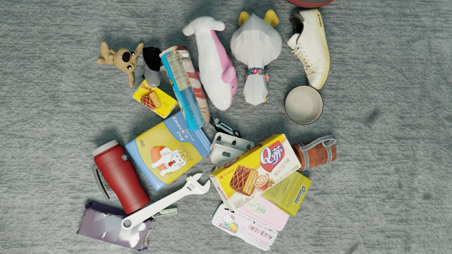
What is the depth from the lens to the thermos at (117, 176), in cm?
90.7
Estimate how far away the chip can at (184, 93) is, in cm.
89.5
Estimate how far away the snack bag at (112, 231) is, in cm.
91.9
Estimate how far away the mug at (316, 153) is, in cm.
94.1
